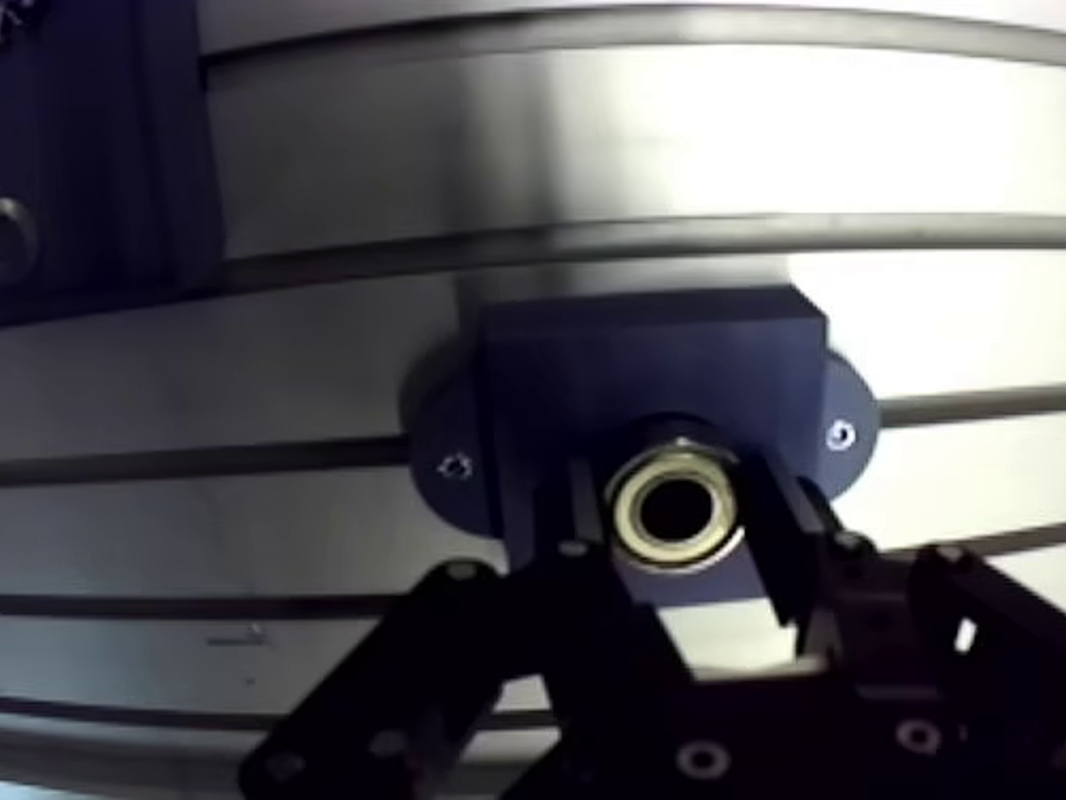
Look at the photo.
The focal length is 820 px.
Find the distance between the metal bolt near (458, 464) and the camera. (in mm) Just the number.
199
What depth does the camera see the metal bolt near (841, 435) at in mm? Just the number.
198
